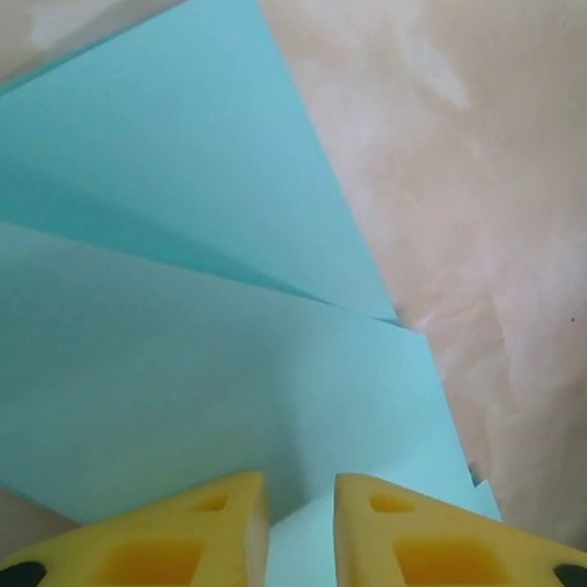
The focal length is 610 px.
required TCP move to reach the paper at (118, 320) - 24 millimeters left, 32 millimeters up, 0 millimeters forward.
